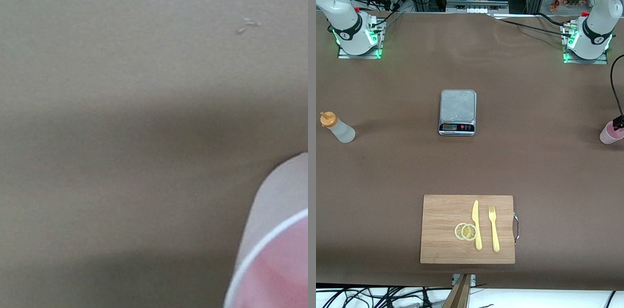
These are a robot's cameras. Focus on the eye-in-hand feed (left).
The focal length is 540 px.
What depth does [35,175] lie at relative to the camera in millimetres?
224

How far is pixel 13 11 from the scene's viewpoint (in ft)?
0.68

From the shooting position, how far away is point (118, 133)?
0.701ft

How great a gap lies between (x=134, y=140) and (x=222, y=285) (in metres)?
0.07

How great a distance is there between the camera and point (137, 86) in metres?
0.21

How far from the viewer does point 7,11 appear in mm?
207

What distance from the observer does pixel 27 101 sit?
215 millimetres

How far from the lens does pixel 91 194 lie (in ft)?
0.73

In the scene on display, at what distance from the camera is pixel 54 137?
0.22 m

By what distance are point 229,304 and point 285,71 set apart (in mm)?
95

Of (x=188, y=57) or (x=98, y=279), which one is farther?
(x=98, y=279)

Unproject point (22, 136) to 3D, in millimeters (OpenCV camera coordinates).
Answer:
(-51, -7, 220)

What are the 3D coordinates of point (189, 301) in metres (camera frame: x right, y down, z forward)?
(0.016, 0.062, 0.230)

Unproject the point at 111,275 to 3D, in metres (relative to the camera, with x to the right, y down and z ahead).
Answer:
(-0.017, 0.051, 0.232)

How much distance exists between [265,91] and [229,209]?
5.0 centimetres

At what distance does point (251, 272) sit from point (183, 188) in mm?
43

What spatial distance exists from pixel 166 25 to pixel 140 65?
1.8 cm

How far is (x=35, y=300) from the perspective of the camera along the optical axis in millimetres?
240

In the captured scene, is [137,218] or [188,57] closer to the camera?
[188,57]

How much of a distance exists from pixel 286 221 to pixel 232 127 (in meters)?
0.08
